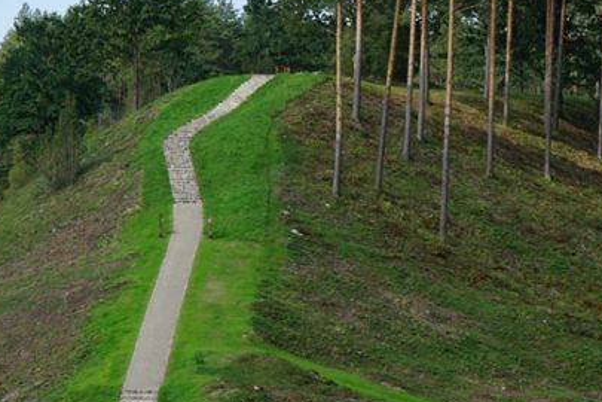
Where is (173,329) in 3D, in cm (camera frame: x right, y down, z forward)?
(-545, 550, 5556)

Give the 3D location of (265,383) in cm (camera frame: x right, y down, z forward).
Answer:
(-135, 696, 4945)

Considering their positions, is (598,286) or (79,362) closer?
(79,362)

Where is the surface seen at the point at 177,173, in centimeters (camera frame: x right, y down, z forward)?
(-759, -170, 7993)

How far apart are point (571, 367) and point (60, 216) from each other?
111 ft

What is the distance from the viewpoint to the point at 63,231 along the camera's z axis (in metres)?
75.9

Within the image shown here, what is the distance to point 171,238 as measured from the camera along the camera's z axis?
224 feet

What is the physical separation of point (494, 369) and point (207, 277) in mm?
14370

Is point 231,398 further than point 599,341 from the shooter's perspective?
No

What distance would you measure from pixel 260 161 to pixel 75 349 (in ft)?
88.3

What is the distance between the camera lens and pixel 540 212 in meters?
78.8

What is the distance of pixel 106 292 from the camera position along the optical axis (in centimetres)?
6140

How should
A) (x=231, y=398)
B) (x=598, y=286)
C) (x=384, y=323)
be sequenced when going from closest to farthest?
(x=231, y=398) → (x=384, y=323) → (x=598, y=286)

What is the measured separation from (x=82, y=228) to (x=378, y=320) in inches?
857

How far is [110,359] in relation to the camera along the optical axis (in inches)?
2077

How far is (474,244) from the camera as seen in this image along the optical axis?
73.2 m

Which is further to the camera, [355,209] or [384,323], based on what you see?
[355,209]

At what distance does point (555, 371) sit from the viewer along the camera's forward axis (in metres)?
60.7

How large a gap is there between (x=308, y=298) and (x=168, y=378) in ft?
40.9

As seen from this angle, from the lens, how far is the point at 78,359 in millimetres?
53765

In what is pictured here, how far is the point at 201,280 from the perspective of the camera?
61885 millimetres

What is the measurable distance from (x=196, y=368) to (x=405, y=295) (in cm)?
1708

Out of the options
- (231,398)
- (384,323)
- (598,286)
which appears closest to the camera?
(231,398)
